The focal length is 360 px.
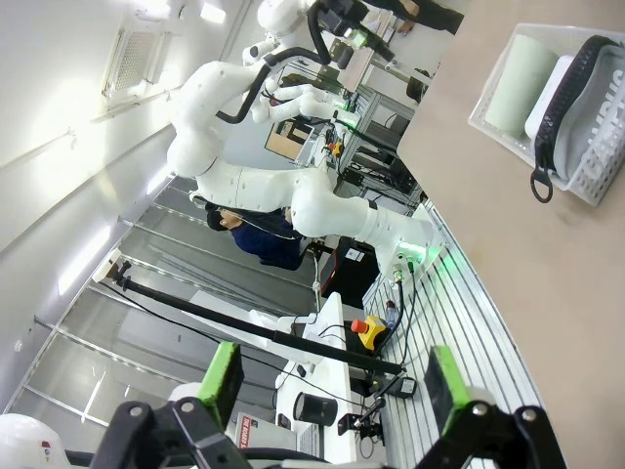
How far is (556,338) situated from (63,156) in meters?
3.487

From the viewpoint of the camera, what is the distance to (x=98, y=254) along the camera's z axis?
3660mm

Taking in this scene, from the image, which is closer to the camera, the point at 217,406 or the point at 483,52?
the point at 217,406

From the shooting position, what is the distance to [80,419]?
248.9 centimetres

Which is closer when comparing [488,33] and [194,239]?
[488,33]

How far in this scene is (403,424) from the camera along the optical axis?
72.3 centimetres

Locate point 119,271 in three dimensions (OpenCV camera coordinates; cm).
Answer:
(-32.8, 4.4, 56.6)

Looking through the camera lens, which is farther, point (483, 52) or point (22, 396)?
point (22, 396)

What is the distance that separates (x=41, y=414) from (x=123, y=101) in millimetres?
3268

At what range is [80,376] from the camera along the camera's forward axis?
2.771m

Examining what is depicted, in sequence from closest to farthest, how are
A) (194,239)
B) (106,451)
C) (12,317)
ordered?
(106,451)
(12,317)
(194,239)

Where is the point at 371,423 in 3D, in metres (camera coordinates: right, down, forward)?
(0.162, 0.443, 0.805)

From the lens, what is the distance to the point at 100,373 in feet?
9.464

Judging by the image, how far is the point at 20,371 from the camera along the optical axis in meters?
2.394

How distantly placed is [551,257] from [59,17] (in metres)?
3.240

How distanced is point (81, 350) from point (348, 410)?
10.533ft

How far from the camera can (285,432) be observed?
3.312 ft

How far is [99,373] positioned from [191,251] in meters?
1.938

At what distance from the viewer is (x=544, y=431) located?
74mm

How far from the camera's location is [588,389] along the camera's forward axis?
27.5 centimetres

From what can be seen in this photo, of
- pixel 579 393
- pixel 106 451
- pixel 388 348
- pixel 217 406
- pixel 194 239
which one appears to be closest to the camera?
pixel 106 451

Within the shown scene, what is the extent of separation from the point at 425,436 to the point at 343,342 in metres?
0.461

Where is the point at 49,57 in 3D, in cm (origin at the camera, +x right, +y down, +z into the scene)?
(-202.2, -148.1, 197.3)
